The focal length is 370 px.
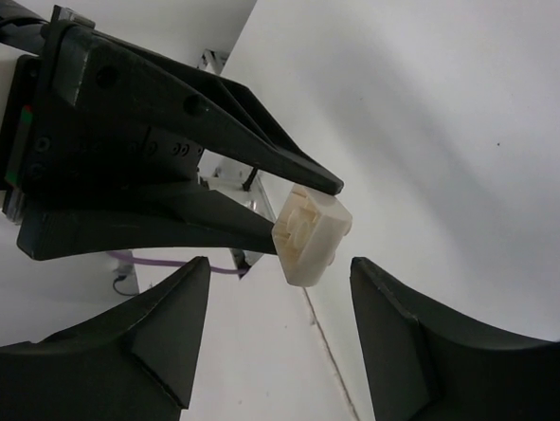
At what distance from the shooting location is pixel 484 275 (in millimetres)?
307

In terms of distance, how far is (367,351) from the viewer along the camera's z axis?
0.120 meters

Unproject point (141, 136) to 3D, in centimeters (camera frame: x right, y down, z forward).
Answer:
(-6.1, -3.3, 16.5)

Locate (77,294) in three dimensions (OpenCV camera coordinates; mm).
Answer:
(-731, 302, 1346)

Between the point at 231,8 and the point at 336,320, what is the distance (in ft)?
1.913

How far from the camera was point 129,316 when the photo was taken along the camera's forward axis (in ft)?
0.285

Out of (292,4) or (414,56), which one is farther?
(292,4)

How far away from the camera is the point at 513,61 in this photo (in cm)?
29.4

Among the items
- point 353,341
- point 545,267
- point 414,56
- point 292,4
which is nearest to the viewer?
point 545,267

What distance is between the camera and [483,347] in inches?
2.23

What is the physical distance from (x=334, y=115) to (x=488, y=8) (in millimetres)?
189

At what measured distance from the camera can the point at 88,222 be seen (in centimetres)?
14.3

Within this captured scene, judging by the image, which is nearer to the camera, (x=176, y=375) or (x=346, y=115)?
(x=176, y=375)

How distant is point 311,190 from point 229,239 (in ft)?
0.146

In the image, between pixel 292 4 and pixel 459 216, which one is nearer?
pixel 459 216

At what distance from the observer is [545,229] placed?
274 millimetres

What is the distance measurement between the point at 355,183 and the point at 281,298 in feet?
0.644

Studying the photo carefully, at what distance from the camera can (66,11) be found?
0.399 feet

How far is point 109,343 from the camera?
67mm

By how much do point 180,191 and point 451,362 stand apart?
15.9 cm

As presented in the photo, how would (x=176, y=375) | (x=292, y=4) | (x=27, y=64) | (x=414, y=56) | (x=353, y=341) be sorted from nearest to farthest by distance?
(x=176, y=375) → (x=27, y=64) → (x=414, y=56) → (x=353, y=341) → (x=292, y=4)

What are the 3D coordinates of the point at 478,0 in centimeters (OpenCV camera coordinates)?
(17.2, -18.3, 31.7)

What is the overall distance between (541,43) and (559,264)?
0.551ft
